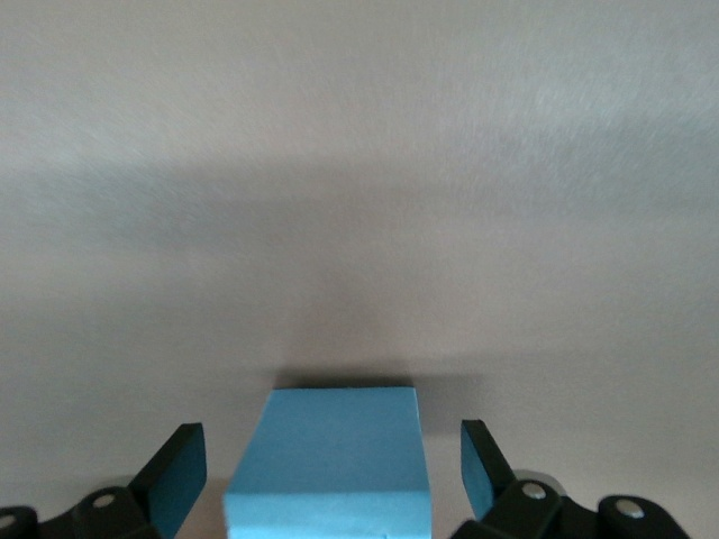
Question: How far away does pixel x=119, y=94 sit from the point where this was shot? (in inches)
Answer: That's 6.1 in.

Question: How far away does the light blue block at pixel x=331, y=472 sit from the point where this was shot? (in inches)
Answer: That's 5.0 in.

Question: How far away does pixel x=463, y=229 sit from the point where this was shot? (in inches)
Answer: That's 6.3 in.

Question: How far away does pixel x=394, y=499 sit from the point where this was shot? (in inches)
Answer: That's 4.6 in.

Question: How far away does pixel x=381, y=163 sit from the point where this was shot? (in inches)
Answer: That's 6.2 in.

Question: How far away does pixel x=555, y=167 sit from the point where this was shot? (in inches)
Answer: That's 6.1 in.

